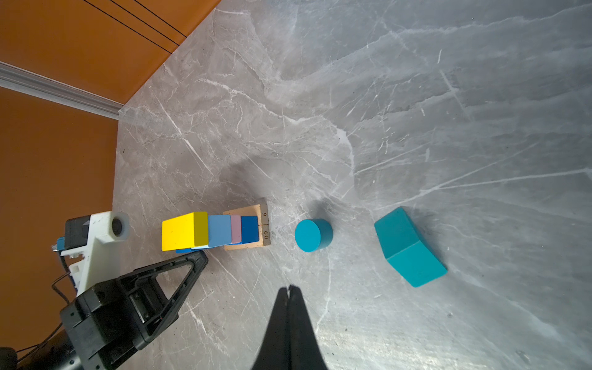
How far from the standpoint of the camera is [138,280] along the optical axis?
20.9 cm

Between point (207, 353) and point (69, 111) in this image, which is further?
point (69, 111)

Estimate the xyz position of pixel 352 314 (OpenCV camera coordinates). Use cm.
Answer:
(6.2, 12.4, 20.3)

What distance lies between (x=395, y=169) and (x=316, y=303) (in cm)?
15.5

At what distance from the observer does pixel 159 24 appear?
0.477m

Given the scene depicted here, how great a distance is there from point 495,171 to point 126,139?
80.1cm

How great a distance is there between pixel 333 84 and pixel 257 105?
0.122 m

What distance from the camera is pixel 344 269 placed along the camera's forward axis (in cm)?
21.2

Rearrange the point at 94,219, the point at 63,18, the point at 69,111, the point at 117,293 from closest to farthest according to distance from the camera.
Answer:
the point at 117,293 < the point at 94,219 < the point at 63,18 < the point at 69,111

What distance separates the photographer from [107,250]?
0.741ft

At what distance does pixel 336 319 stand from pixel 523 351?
0.437 ft

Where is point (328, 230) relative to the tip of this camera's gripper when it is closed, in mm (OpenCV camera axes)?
(41, -1, 121)

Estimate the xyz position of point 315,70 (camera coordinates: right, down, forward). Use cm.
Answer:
(3.2, -12.7, 26.0)

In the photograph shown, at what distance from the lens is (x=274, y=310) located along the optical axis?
0.255ft

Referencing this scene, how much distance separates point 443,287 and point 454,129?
4.77 inches

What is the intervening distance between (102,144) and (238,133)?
622 mm

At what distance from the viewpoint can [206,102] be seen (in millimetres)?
395

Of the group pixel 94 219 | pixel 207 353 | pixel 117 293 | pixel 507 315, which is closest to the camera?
pixel 507 315

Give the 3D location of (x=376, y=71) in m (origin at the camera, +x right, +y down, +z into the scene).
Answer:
(0.091, -0.106, 0.216)

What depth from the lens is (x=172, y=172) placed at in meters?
0.439

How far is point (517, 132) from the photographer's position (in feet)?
0.499

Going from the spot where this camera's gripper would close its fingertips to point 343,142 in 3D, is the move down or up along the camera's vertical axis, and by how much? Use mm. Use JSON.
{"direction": "up", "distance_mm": 88}

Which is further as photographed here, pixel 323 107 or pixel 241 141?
pixel 241 141

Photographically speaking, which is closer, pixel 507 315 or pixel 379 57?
pixel 507 315

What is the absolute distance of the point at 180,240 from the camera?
0.202 m

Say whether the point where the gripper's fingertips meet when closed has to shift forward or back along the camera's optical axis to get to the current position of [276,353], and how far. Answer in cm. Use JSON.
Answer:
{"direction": "back", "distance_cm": 3.4}

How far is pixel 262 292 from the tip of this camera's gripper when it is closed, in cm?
19.7
